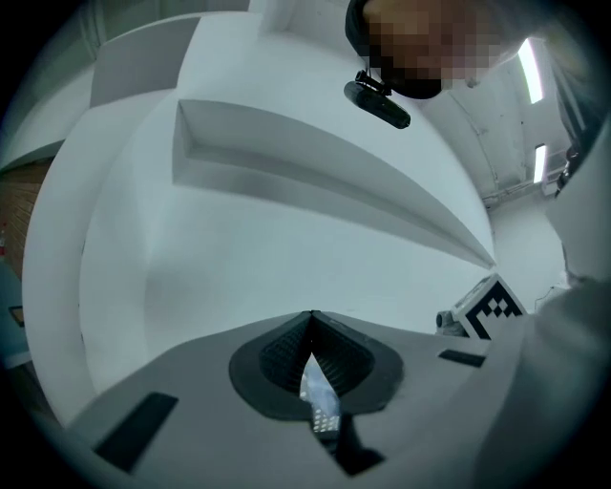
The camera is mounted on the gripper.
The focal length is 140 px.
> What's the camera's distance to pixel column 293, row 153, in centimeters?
37.7 centimeters
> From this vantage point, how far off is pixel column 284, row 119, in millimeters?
271 millimeters
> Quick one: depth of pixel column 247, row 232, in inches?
13.6 inches
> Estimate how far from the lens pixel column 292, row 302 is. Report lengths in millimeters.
353 millimeters
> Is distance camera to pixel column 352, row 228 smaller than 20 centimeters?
no
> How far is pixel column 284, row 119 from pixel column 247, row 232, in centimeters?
28.5 centimeters
